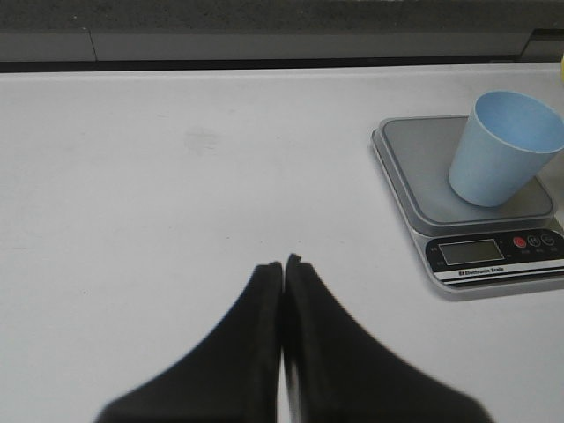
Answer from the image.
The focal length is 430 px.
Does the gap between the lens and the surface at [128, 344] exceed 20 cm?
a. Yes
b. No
a
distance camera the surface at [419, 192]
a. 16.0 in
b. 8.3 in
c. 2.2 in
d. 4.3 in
a
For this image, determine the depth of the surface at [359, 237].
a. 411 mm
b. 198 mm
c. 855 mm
a
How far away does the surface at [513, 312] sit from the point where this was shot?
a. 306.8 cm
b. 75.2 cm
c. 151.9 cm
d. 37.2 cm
d
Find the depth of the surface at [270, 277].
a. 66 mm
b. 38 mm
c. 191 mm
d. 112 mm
d
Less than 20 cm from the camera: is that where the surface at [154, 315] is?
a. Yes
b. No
b
